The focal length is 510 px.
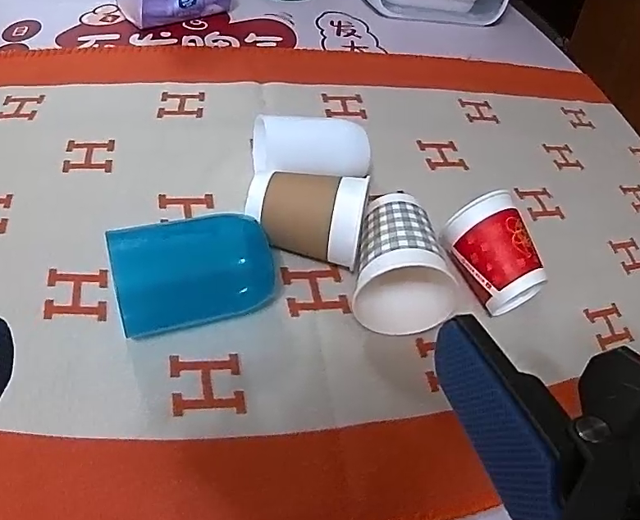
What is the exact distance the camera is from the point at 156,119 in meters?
0.45

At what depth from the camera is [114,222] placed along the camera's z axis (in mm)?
369

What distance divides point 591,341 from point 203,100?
0.43 metres

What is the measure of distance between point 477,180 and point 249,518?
368mm

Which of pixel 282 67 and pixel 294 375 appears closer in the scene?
pixel 294 375

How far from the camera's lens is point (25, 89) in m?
0.45

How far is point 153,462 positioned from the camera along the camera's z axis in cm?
27.1

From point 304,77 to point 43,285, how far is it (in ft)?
1.19

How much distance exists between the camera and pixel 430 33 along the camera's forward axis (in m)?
0.68

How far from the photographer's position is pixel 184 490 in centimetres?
26.5

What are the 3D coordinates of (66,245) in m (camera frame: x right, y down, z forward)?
(-0.190, -0.007, 0.347)

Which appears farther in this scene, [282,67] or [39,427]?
[282,67]

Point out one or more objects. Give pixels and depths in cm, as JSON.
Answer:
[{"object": "blue cup", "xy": [193, 275], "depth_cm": 30.4}]

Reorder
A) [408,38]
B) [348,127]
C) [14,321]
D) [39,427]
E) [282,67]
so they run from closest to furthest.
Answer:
[39,427] → [14,321] → [348,127] → [282,67] → [408,38]

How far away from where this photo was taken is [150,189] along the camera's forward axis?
398 mm

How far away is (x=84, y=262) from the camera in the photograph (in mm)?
341

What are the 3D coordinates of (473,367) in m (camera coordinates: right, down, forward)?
(0.033, 0.023, 0.102)

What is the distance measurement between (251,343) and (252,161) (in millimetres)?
180
